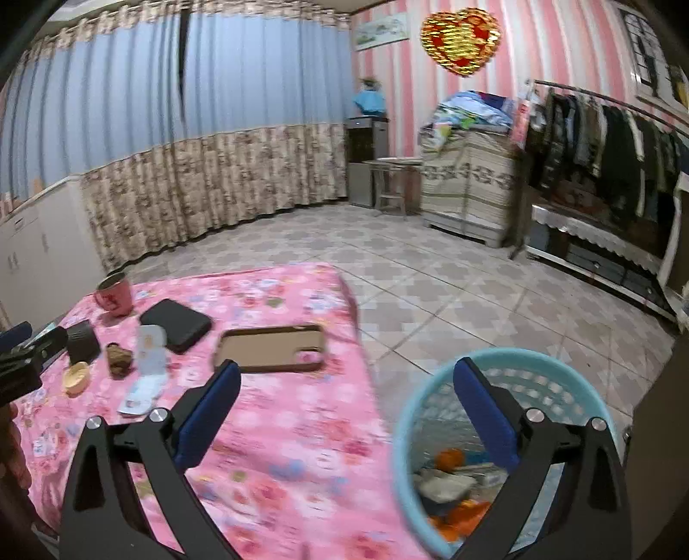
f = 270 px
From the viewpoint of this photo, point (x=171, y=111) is 1.53 m away.
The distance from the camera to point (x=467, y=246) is 1.82 m.
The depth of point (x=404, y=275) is 1.46 m.
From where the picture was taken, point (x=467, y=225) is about 1.87 m away.
